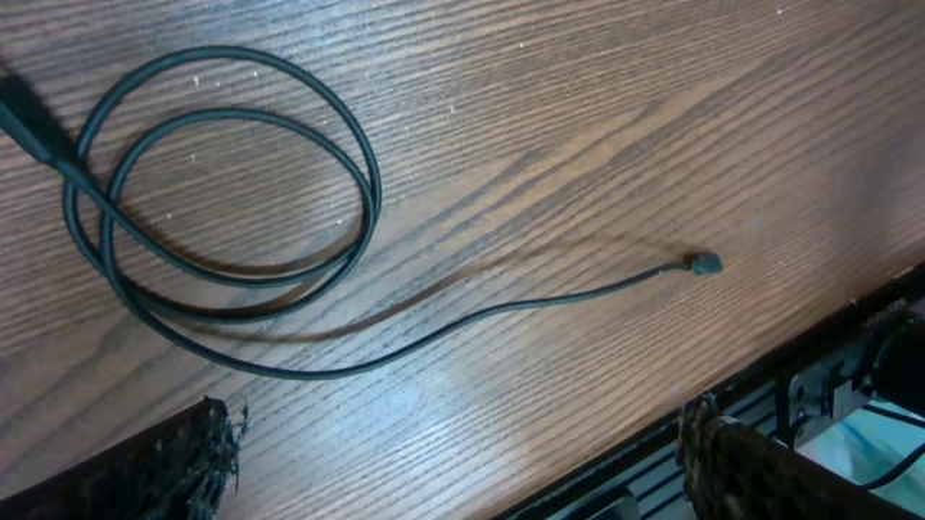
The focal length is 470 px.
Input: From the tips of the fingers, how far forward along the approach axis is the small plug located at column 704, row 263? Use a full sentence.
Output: The small plug located at column 704, row 263 is 0.180 meters ahead.
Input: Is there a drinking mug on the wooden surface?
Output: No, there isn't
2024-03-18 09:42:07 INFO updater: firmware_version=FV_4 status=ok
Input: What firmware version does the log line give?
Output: The log line gives the firmware version as FV_4.
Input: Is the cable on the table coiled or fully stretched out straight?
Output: Partly coiled
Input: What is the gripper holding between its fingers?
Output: Nothing, the fingers are apart
